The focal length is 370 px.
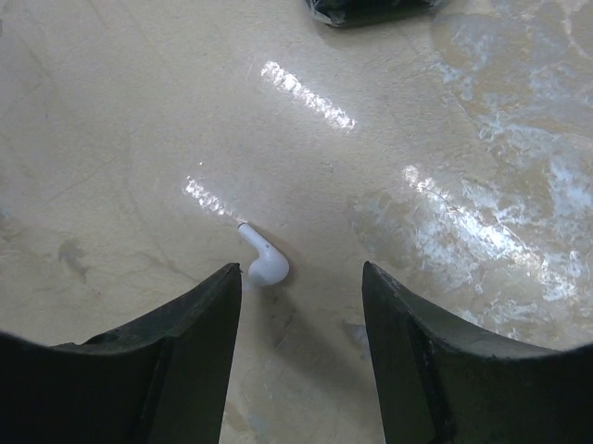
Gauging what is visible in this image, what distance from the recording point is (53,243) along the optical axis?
19.8 cm

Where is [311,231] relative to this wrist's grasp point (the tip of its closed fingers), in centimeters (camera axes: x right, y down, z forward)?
(0.5, -1.6, 1.7)

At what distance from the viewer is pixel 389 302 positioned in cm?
10.0

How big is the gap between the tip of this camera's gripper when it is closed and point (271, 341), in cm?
4.5

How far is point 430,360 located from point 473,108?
12.0cm

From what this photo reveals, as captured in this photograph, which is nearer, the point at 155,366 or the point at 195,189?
the point at 155,366

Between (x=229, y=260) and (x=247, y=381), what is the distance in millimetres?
59

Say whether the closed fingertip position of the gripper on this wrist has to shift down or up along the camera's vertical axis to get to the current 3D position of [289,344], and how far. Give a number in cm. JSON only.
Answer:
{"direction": "down", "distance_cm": 3.7}

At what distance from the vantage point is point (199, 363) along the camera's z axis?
0.294 feet

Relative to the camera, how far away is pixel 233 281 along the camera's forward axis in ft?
0.430

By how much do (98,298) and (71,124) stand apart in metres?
0.094

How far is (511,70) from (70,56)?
216mm

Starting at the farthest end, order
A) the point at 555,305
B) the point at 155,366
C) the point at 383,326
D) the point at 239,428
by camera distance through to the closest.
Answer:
the point at 239,428 → the point at 555,305 → the point at 383,326 → the point at 155,366

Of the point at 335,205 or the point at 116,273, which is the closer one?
the point at 335,205

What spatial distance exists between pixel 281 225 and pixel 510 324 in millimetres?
107

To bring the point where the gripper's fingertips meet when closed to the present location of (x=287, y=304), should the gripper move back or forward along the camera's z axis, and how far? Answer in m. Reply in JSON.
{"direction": "forward", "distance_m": 0.021}

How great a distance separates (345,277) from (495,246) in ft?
0.210

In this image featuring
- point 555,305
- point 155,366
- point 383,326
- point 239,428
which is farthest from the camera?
point 239,428

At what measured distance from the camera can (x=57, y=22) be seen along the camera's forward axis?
193 millimetres

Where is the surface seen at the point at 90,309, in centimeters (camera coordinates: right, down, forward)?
(-11.5, 4.4, 19.4)

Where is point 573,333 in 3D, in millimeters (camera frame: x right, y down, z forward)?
(108, 43, 145)

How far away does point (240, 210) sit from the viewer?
0.570 ft

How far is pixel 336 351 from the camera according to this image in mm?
166

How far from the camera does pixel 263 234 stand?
0.172m

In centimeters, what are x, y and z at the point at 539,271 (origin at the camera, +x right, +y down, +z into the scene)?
(9.6, 1.8, 14.7)

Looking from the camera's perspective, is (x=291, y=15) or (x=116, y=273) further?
(x=116, y=273)

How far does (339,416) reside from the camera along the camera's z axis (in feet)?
0.546
